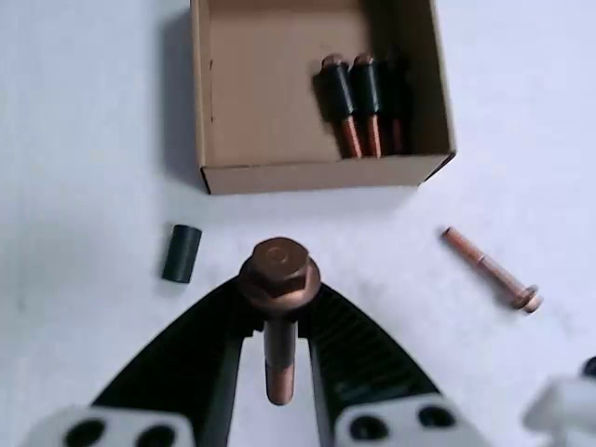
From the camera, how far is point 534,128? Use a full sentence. The z-distance from the camera to point 534,128 is 13.1 inches.
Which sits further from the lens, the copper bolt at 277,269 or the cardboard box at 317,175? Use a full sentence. Between the cardboard box at 317,175 and the copper bolt at 277,269, the one lying at greater depth is the cardboard box.
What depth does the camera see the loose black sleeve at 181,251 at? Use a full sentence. Looking through the camera, the loose black sleeve at 181,251 is about 11.2 inches away.
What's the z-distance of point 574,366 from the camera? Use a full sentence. The camera sees point 574,366 at a depth of 11.6 inches.
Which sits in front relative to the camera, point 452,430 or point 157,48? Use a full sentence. Looking at point 452,430 and point 157,48, what sits nearer the lens is point 452,430.
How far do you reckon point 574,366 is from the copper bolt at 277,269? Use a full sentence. Taking depth into account, point 574,366 and the copper bolt at 277,269 are 11.1 inches apart.
